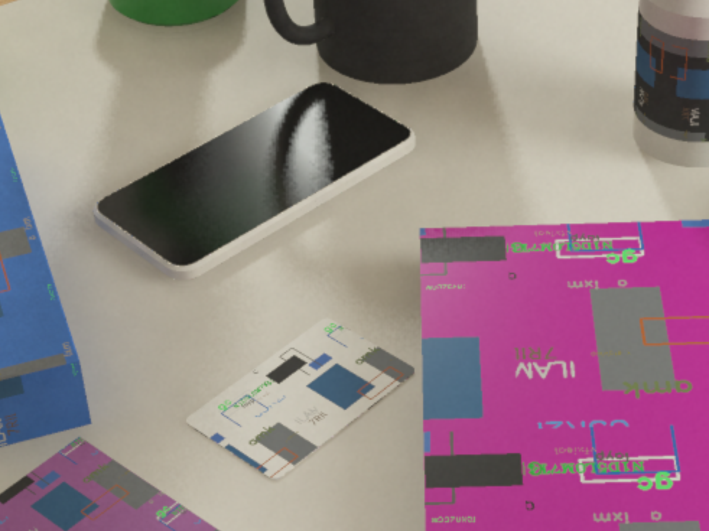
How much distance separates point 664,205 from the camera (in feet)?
2.955

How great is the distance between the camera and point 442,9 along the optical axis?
970 mm

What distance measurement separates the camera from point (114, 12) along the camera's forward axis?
41.64 inches

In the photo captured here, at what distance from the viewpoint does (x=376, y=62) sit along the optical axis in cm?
98.3

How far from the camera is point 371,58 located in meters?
0.982

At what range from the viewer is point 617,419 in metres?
0.762

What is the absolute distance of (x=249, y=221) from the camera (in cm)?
89.4

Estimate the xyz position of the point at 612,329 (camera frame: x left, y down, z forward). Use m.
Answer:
(-0.108, 0.027, 0.803)

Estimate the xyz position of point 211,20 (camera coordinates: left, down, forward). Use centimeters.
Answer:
(7.7, -13.2, 104.6)

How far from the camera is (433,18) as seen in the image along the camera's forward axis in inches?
38.17
